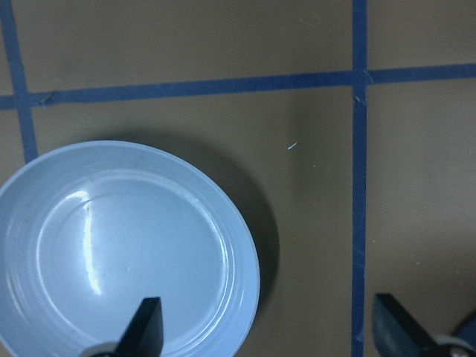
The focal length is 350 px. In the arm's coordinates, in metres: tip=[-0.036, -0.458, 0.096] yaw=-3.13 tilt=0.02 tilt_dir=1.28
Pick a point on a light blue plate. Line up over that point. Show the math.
Light blue plate: pixel (111, 224)
Where the gripper would land: (256, 236)
Error right in the picture ≈ -0.108 m
Error up in the picture ≈ 0.012 m
Picture right, in the arm's axes = (cos(yaw), sin(yaw)) = (cos(-3.13), sin(-3.13)) = (-1.000, -0.012)
Picture up, in the arm's axes = (-sin(yaw), cos(yaw)) = (0.012, -1.000)
Move = error right · picture right + error up · picture up = -0.108 · (-1.000, -0.012) + 0.012 · (0.012, -1.000) = (0.108, -0.011) m
Goal = tip + move = (-0.036, -0.458) + (0.108, -0.011) = (0.072, -0.469) m
Distance to move = √(0.108² + (-0.011)²) = 0.109 m
Lined up already (within 0.02 m)? 0.109 ≥ 0.02, so no
